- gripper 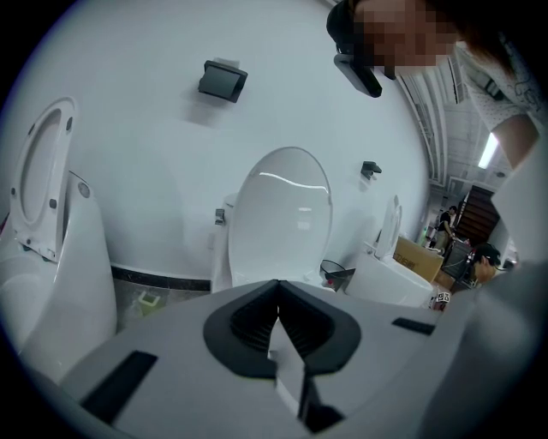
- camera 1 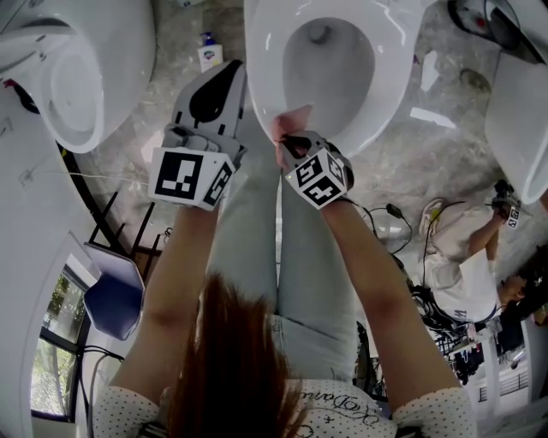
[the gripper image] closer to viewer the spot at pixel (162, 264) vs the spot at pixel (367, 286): The spot at pixel (162, 264)
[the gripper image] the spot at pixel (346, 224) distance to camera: 40.4 in
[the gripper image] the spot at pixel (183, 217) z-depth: 20.7 in
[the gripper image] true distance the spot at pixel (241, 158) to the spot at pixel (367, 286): 51.5 in
